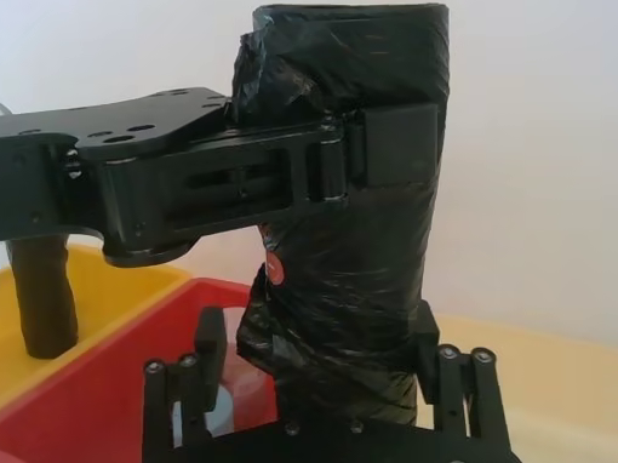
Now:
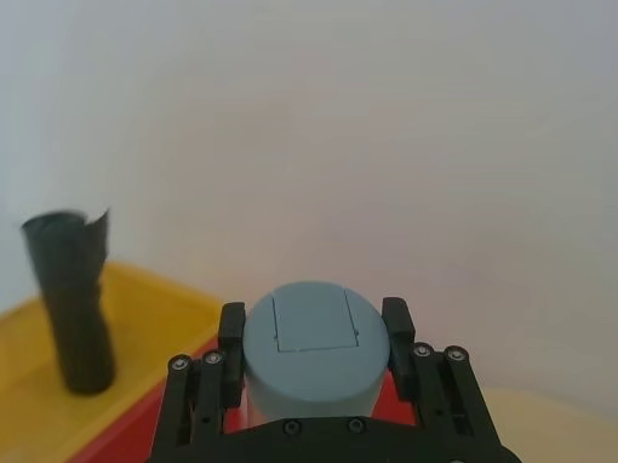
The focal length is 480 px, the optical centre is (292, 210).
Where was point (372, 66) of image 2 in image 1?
hidden
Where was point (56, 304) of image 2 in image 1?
[26, 266]
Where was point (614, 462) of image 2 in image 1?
[508, 366]
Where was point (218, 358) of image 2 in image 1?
on the gripper
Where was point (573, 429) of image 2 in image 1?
[476, 343]
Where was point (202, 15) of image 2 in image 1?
[160, 22]
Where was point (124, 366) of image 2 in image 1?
[85, 337]
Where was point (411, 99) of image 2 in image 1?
hidden
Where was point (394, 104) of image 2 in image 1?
hidden
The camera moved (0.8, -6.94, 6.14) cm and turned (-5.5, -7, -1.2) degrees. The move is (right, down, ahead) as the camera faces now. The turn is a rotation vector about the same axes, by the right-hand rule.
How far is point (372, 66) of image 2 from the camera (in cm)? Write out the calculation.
In image 1: hidden, so can't triangulate
Estimated depth ≈ 36.1 cm
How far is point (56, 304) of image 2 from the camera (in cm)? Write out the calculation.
In image 1: (26, 266)
Lens distortion: small
With the camera's turn undone = (26, 266) rotated by (5.5, 7, 1.2) degrees = (99, 213)
Shift in y = 213 − 304 = -91 px
Pixels from centre = 213 − 210 = 3 px
Depth = (focal length × move down − pixels from centre × move ahead) / shift = (480 × (-6.94) − 3 × 6.14) / (-91) = (-3331.2 − 18.42) / (-91) = -3349.62 / (-91) = 36.8 cm
